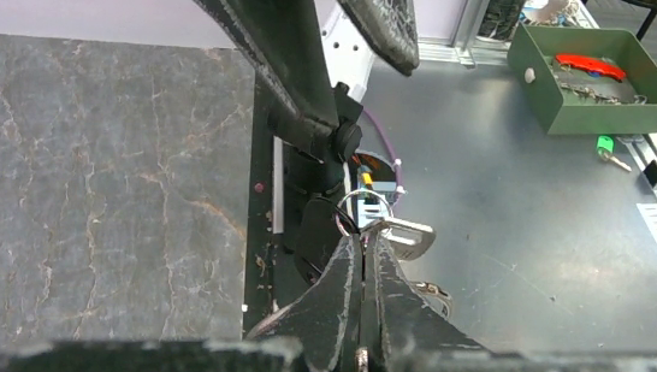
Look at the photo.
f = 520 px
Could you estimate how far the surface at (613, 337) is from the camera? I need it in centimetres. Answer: 51.8 cm
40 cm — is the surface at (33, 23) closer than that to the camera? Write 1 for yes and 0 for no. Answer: 0
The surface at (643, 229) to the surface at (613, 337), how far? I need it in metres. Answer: 0.177 m
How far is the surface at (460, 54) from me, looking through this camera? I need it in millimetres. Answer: 813 mm
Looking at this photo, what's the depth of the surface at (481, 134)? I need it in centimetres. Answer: 70.1 cm
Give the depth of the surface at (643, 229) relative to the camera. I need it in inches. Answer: 24.4 in
